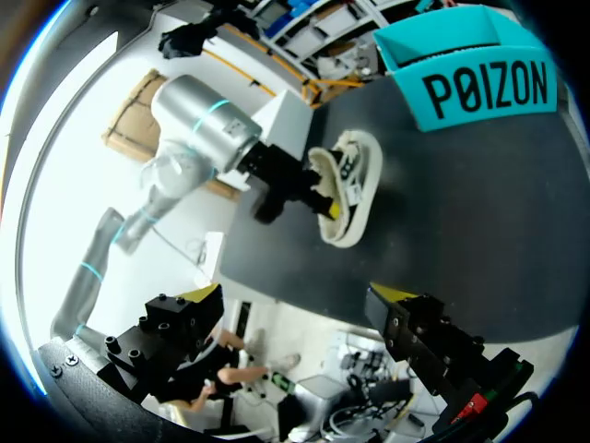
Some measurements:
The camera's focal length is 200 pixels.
**Estimate how far from the lens the point at (193, 169) is. (in cm) Roughly is fine.**
26 cm.

**Quick one: the point at (174, 107) nearer the lens than the point at (191, 297)?**
No.

**Which of the point at (156, 310) and the point at (140, 142) is at the front, depth-wise?**
The point at (156, 310).

